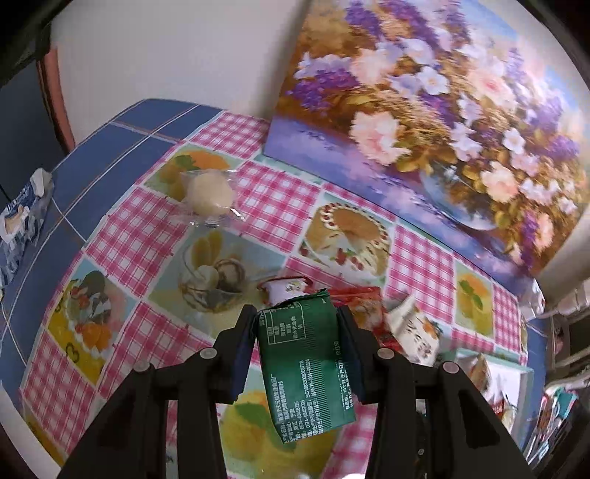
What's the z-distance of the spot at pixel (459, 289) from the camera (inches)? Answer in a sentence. The z-distance from the camera to the spot at pixel (459, 289) is 11.3 inches.
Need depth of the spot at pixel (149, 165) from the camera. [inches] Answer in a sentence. The spot at pixel (149, 165) lies at roughly 11.5 inches from the camera.
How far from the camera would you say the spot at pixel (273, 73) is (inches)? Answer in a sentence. The camera sees the spot at pixel (273, 73) at a depth of 12.8 inches.
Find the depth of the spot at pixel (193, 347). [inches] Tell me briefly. The depth at the spot at pixel (193, 347) is 7.5 inches.
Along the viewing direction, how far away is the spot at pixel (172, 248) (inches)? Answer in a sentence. The estimated depth of the spot at pixel (172, 248) from the camera is 9.3 inches.
